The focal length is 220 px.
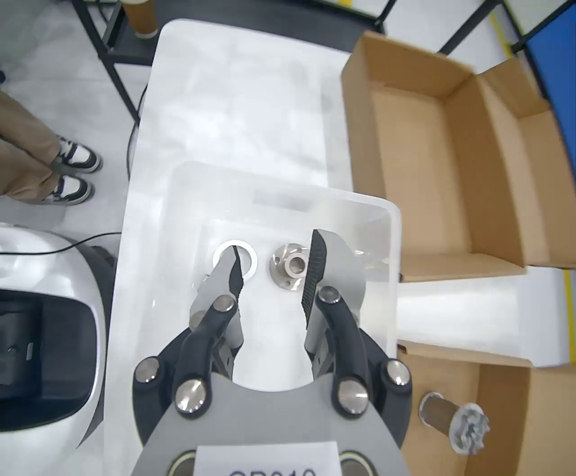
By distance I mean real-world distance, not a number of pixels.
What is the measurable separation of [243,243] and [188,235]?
0.060 m

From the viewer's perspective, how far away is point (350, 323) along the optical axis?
77mm

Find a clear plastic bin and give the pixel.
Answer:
[392,212]

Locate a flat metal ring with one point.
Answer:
(246, 253)

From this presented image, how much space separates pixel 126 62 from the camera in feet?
1.641

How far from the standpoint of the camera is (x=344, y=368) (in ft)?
0.212

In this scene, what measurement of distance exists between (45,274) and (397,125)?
2.321 feet

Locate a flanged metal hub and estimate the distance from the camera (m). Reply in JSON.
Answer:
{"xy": [290, 267], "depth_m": 0.253}

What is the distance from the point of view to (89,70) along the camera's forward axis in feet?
2.800

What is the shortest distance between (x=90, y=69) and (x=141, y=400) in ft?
4.419

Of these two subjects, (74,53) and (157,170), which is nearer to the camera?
(157,170)

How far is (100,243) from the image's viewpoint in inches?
30.16

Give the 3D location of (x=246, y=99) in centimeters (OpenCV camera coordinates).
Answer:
(-5.2, -19.1, 30.5)

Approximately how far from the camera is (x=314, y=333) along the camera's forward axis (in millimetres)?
91

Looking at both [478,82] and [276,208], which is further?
[478,82]

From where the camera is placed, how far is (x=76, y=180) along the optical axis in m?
0.719

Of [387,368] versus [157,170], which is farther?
[157,170]

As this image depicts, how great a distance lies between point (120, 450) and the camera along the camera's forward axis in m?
0.194

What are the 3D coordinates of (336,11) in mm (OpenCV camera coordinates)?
(178, -740, 676)

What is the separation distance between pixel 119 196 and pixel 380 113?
903 millimetres
